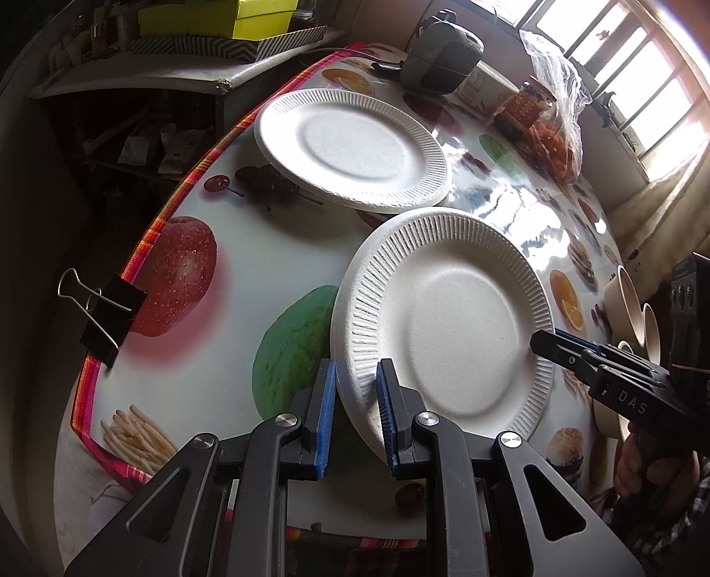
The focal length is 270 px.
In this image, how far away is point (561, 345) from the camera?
147 millimetres

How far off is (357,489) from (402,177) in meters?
0.23

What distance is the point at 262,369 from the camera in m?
0.14

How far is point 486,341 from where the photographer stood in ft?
0.54

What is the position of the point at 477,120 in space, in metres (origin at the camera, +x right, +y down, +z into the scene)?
(0.210, -0.300, 0.355)

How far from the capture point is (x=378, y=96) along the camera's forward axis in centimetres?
27.5

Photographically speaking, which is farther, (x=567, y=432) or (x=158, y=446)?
(x=567, y=432)

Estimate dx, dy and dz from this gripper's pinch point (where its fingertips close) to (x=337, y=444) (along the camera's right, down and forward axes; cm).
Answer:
(-0.8, 4.4, 0.0)

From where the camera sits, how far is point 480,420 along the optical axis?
0.15 metres

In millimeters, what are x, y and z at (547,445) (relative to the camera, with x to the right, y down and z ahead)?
(170, 129, 168)

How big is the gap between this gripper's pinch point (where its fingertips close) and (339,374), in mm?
10

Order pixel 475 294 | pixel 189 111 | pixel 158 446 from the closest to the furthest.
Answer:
pixel 158 446 → pixel 475 294 → pixel 189 111

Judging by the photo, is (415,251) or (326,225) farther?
(326,225)

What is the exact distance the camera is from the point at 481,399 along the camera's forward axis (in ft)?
0.50

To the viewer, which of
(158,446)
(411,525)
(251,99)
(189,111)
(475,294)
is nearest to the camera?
(158,446)

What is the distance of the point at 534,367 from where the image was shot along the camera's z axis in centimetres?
16.6

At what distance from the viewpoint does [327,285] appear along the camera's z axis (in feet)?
0.53

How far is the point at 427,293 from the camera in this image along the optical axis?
160 millimetres

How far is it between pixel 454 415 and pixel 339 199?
0.495ft

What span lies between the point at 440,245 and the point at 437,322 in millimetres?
49

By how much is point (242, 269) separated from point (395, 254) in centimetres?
8.9

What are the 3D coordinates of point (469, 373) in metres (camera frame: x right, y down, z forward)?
(0.072, 0.047, 0.154)

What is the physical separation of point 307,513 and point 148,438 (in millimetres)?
94

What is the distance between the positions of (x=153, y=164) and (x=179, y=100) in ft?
0.60

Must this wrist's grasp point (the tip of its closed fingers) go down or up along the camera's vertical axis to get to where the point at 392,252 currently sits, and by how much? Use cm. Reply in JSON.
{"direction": "up", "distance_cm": 6.0}

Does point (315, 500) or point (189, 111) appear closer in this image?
point (315, 500)

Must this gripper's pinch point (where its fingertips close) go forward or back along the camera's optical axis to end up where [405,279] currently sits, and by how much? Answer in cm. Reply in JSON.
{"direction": "forward", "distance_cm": 2.3}
